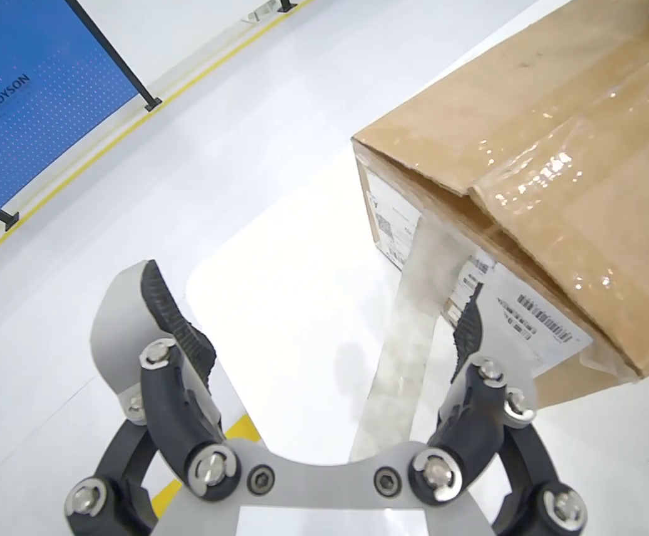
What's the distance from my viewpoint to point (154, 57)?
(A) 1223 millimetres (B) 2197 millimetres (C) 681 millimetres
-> B
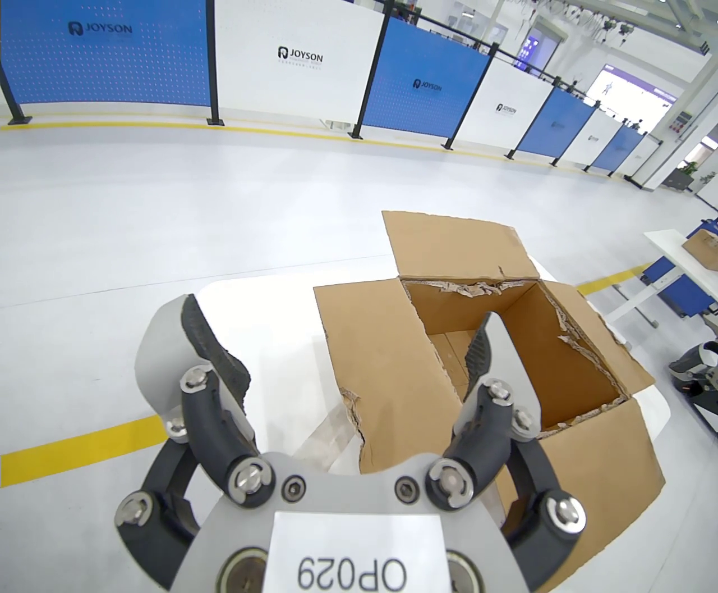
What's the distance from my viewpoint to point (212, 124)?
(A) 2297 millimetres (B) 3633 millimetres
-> A
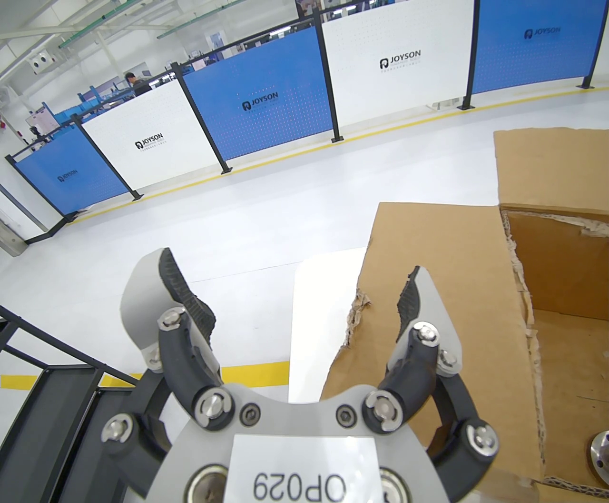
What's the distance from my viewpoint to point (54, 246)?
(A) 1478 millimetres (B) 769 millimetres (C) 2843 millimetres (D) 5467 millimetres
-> C
